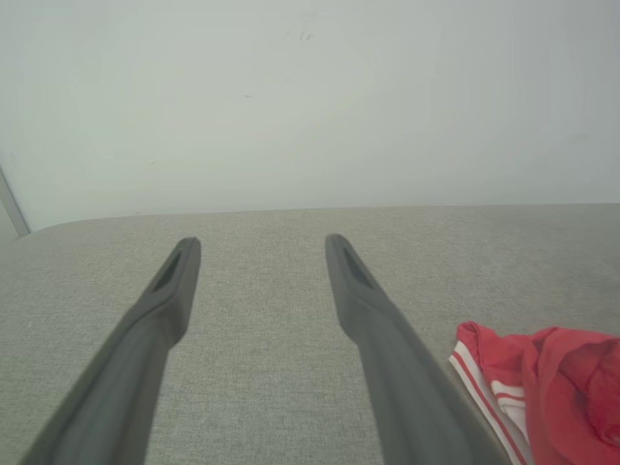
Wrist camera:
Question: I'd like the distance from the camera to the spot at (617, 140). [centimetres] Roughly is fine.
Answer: About 66 centimetres

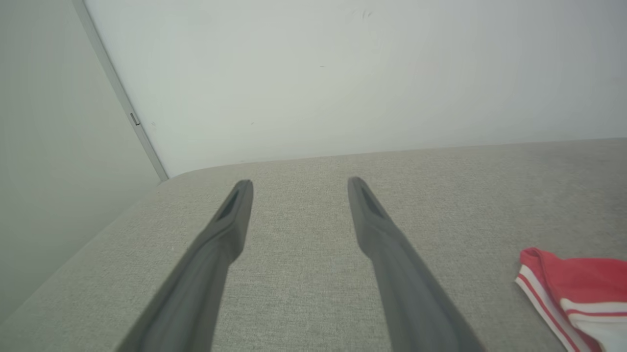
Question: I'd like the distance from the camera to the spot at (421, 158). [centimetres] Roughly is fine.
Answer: About 42 centimetres

